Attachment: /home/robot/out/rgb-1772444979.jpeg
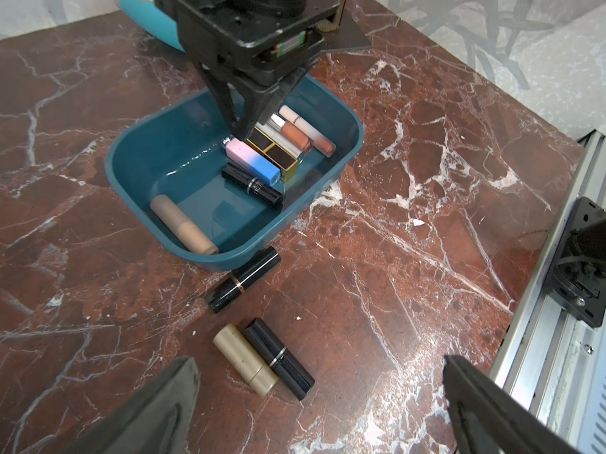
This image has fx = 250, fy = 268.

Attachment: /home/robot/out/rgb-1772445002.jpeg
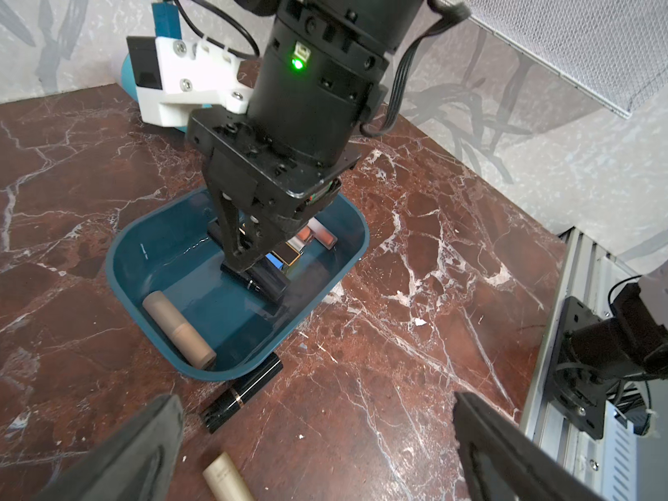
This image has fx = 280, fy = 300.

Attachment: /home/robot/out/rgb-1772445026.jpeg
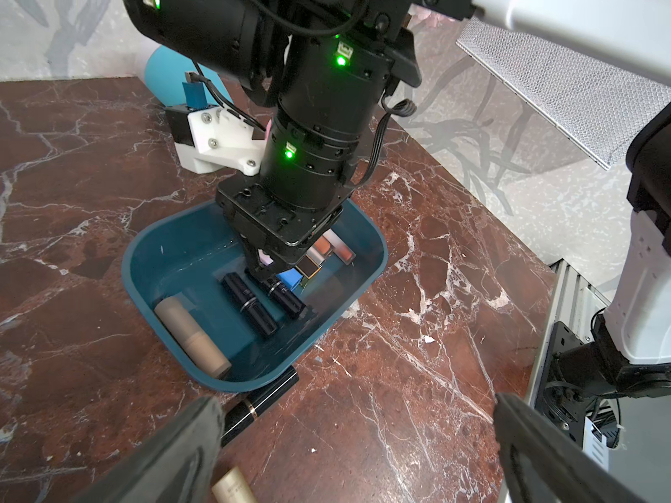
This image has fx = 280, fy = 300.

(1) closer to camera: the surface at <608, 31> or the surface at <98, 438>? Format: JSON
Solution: {"result": "surface at <608, 31>"}
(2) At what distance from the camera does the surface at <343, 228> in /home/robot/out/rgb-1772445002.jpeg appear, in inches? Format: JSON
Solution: {"result_in": 14.4}
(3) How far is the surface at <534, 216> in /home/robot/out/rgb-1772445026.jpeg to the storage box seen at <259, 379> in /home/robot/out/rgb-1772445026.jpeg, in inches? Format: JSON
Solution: {"result_in": 27.6}
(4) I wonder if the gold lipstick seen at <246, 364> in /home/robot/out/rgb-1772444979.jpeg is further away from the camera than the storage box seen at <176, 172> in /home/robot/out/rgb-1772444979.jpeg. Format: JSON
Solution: {"result": false}
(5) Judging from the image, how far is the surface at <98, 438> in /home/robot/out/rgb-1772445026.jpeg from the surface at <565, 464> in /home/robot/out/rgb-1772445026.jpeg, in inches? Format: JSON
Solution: {"result_in": 11.5}
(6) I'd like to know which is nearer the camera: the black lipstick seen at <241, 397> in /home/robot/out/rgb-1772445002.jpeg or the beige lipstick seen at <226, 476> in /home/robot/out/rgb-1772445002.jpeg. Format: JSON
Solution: {"result": "beige lipstick"}
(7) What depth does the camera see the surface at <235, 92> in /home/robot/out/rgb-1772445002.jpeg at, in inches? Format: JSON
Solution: {"result_in": 5.7}
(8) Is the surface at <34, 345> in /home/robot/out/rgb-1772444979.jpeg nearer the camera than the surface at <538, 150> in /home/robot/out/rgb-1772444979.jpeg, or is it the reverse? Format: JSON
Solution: {"result": "surface at <34, 345> in /home/robot/out/rgb-1772444979.jpeg"}
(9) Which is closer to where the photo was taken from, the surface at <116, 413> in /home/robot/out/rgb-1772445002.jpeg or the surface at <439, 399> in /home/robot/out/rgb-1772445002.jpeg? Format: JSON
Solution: {"result": "surface at <116, 413> in /home/robot/out/rgb-1772445002.jpeg"}
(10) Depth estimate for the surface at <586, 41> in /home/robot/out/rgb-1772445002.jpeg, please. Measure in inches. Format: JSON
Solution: {"result_in": 17.7}
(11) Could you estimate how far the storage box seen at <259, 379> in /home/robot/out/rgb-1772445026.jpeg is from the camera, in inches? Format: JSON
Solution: {"result_in": 8.6}
